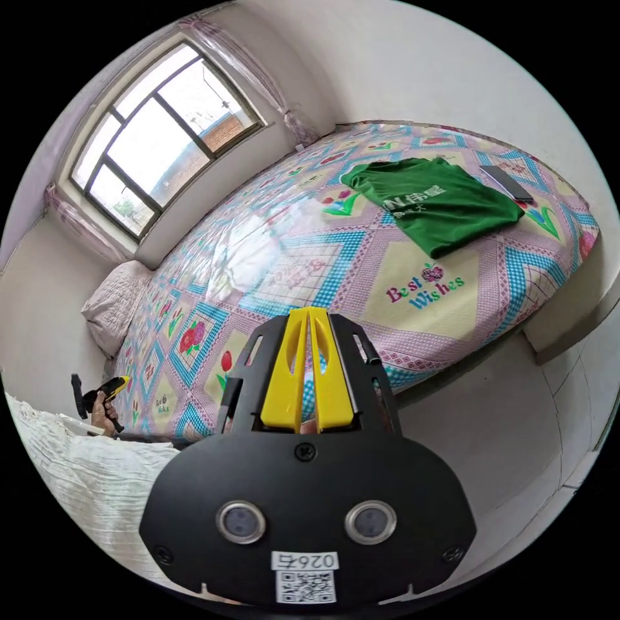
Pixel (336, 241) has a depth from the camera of 15.7 inches.
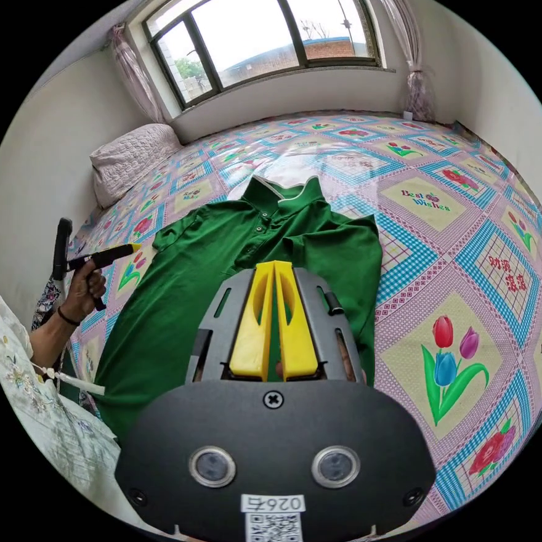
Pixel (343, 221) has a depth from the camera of 12.3 inches.
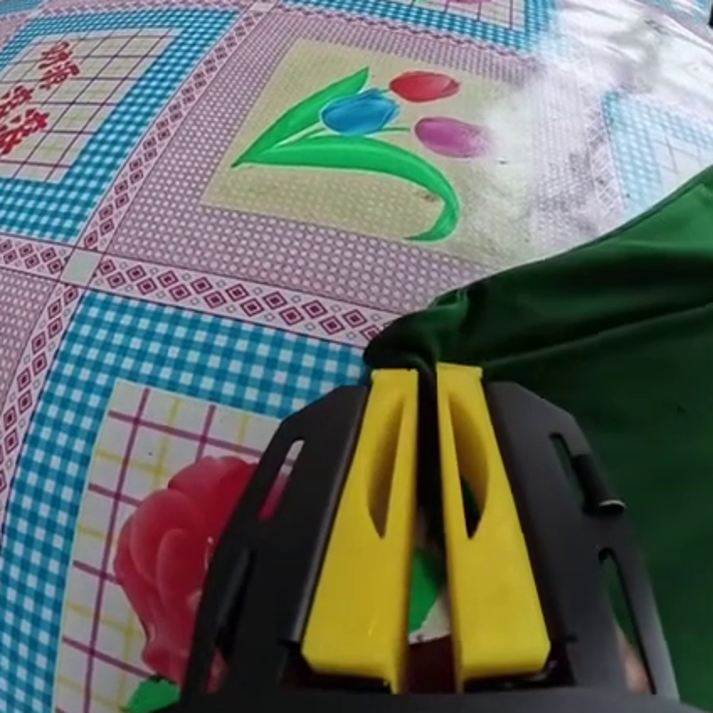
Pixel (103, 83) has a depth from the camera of 11.2 inches.
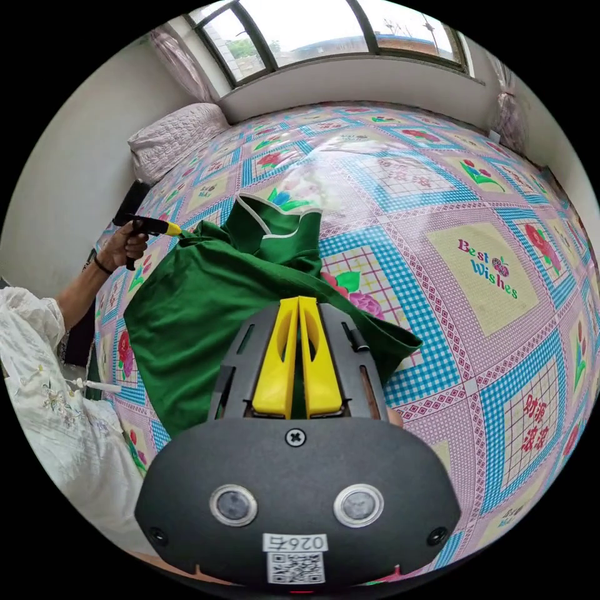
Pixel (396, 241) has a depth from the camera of 9.2 inches.
